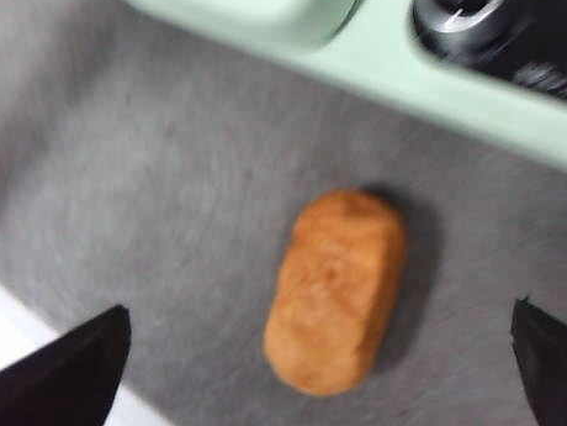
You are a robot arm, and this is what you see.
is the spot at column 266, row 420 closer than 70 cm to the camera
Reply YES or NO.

YES

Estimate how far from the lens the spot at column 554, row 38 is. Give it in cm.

approx. 20.5 cm

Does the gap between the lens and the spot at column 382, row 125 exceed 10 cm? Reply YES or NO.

YES

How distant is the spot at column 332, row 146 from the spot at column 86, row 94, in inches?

approx. 7.4 in

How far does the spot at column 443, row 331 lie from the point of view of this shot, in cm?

approx. 25.8 cm

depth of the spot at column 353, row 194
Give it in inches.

approx. 10.1 in

